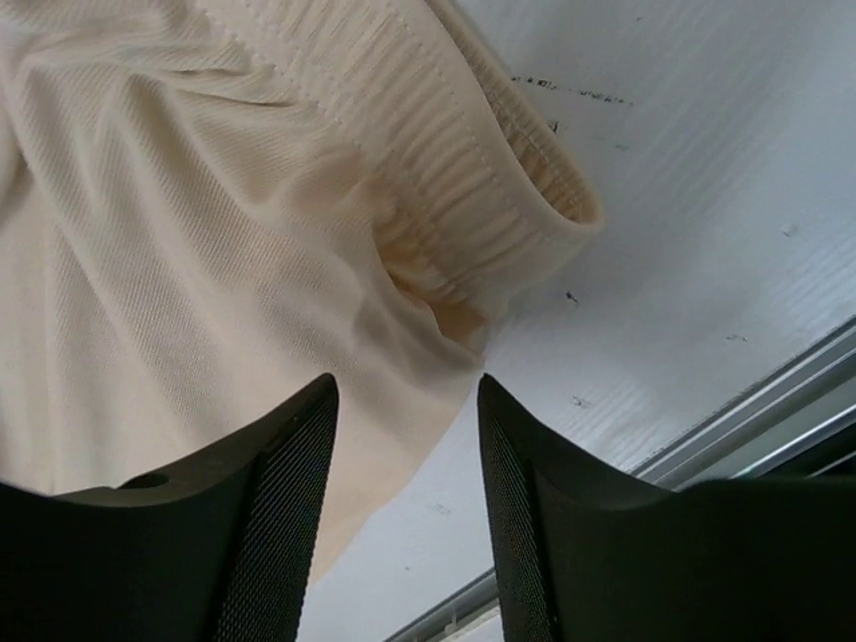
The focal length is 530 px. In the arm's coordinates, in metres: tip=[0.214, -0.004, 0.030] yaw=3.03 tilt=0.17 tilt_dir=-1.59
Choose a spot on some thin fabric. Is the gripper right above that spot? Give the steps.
Thin fabric: pixel (262, 194)
Where the gripper would land: (408, 360)
Offset right in the picture ~ -0.035 m
Offset up in the picture ~ 0.052 m
Picture right, in the arm's axes = (cos(yaw), sin(yaw)) = (cos(3.03), sin(3.03)) = (-0.994, 0.111)
Picture up, in the arm's axes = (-sin(yaw), cos(yaw)) = (-0.111, -0.994)
Move = offset right * picture right + offset up * picture up = -0.035 * (-0.994, 0.111) + 0.052 * (-0.111, -0.994) = (0.029, -0.056) m
Target = tip + move = (0.214, -0.004) + (0.029, -0.056) = (0.243, -0.060) m
Length of the move = sqrt(0.029**2 + (-0.056)**2) = 0.063 m
Lined up (within 0.02 m)? 0.063 >= 0.02, so no
